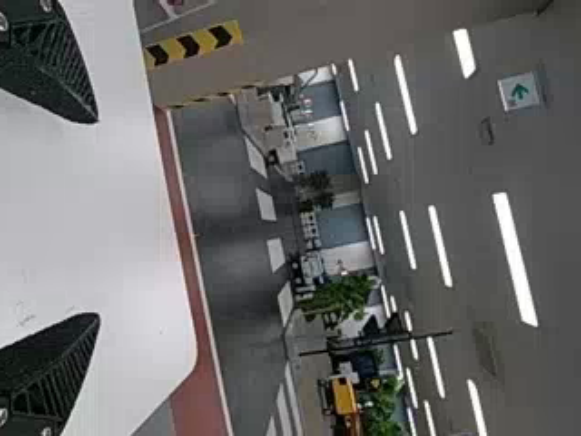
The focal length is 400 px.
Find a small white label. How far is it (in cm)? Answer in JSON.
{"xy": [520, 93], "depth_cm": 272.5}
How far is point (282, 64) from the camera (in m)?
2.651
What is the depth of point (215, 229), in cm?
403.5
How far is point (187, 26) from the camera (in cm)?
219.0
